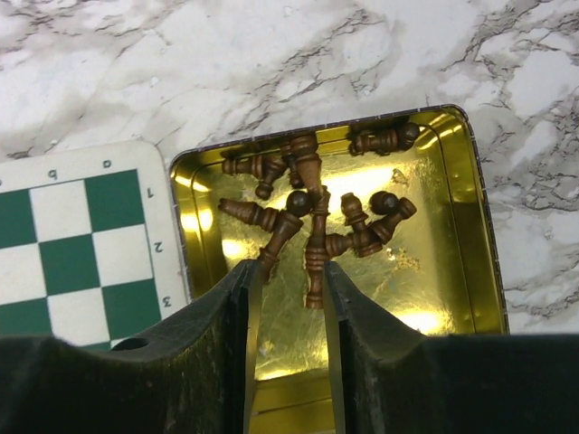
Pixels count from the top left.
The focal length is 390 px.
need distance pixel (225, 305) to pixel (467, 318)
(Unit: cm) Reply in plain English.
Measured point to point, pixel (225, 305) and pixel (467, 318) are 22 centimeters apart.

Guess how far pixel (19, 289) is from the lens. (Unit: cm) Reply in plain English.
Pixel (19, 289) sits 27 centimeters from the camera.

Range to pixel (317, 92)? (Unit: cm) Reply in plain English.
The camera sees pixel (317, 92) at a depth of 27 centimeters.

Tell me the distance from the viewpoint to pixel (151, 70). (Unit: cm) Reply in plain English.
The distance from the camera to pixel (151, 70) comes out to 27 centimeters.

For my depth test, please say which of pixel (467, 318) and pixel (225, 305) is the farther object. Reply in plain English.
Comparing pixel (225, 305) and pixel (467, 318), the more distant object is pixel (467, 318).

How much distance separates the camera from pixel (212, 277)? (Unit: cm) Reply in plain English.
Along the camera's viewing axis, pixel (212, 277) is 26 centimeters out.

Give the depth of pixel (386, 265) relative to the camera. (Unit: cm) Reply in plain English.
The z-distance from the camera to pixel (386, 265) is 26 centimeters.

